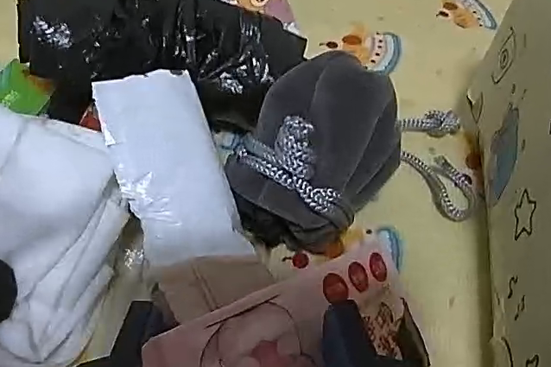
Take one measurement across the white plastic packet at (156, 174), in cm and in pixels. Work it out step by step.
Real size ≈ 2.8 cm
Edges: (120, 187), (217, 153)
Size in pixels = √((217 − 120)² + (187 − 153)²) = 103 px
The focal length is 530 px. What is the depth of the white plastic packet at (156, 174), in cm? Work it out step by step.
Distance from the camera = focal length × real size / size in pixels = 530 × 2.8 / 103 = 14.4 cm
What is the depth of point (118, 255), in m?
0.162
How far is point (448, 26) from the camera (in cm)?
25.4
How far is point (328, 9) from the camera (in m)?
0.259
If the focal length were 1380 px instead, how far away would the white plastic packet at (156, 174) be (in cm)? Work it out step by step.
Distance from the camera = focal length × real size / size in pixels = 1380 × 2.8 / 103 = 37.5 cm
